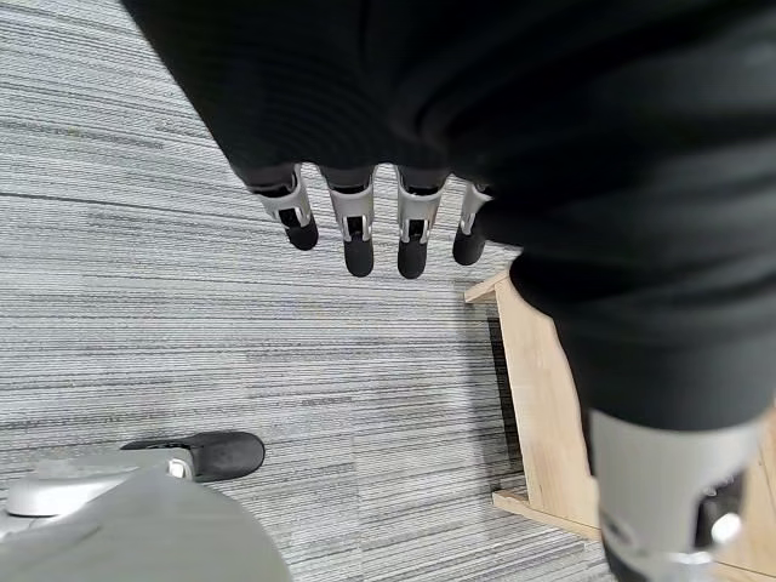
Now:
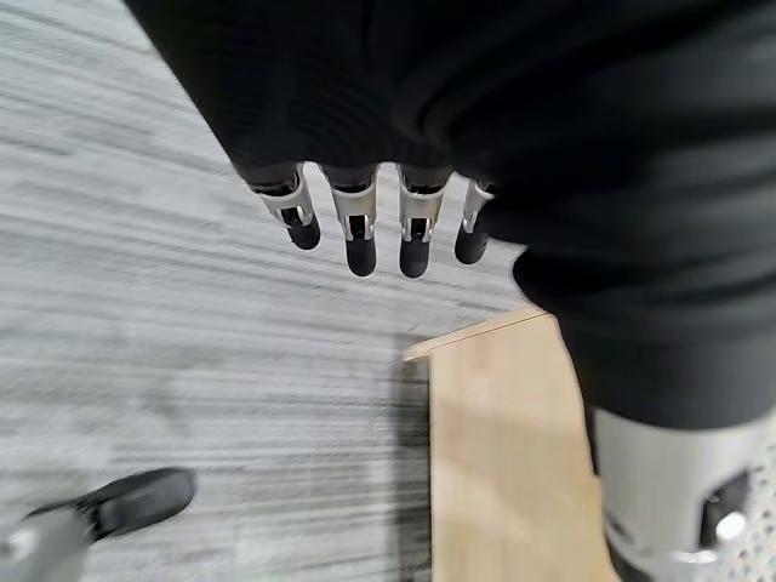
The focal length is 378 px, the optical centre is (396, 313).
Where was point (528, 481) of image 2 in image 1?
hidden
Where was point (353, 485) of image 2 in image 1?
[438, 410]
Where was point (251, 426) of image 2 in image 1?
[351, 363]
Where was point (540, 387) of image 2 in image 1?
hidden
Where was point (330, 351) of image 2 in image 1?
[404, 297]
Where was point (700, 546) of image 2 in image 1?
on the gripper
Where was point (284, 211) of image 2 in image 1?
on the gripper
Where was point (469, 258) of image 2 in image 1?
on the gripper
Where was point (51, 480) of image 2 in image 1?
[203, 417]
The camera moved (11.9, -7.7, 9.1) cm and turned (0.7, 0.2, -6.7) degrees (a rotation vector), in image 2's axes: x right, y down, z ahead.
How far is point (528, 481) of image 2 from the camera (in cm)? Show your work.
Same point in image 1: hidden, so can't triangulate
Estimated depth ≈ 38.1 cm
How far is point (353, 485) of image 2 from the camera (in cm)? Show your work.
Same point in image 1: (438, 410)
Lens distortion: small
Without the rotation = (438, 410) rotated by (-0.7, -0.2, 6.7) degrees = (425, 419)
Shift in x = 425 − 353 = 72 px
Pixels from centre = 425 − 396 = 29 px
Depth = (focal length × move right − pixels from centre × move ahead) ÷ shift = (378 × 11.9 − 29 × 9.1) ÷ 72 = (4498.2 − 263.9) ÷ 72 = 4234.3 ÷ 72 = 58.8 cm
